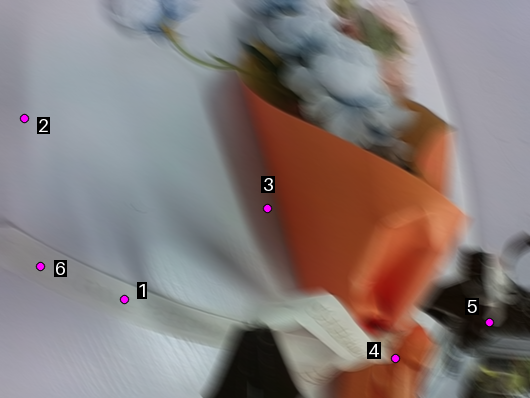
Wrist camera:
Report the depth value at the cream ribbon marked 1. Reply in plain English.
It's about 14.9 centimetres away.
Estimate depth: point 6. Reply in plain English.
12.3 centimetres or so.
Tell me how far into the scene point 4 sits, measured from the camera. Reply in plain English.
Somewhere near 20.7 centimetres.
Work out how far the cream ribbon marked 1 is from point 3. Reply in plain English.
That's roughly 12.2 centimetres.
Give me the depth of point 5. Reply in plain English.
I'd say 20.8 centimetres.
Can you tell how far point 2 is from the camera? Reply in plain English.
I'd estimate 12.4 centimetres.
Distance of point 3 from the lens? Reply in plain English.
Depth: 21.6 centimetres.
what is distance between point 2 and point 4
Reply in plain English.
~34.0 centimetres
